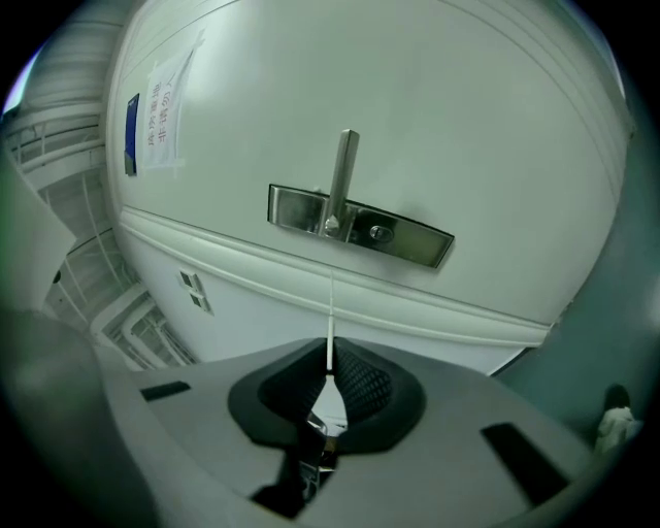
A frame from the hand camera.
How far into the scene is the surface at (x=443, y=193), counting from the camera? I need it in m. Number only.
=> 0.196
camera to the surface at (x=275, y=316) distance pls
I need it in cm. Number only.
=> 41.0
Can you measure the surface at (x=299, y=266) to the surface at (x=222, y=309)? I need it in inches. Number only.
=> 15.3
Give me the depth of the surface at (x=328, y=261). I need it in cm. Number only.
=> 29.2
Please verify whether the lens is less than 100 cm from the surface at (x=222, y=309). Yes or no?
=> Yes.
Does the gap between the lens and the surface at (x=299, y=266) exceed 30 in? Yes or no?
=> No.
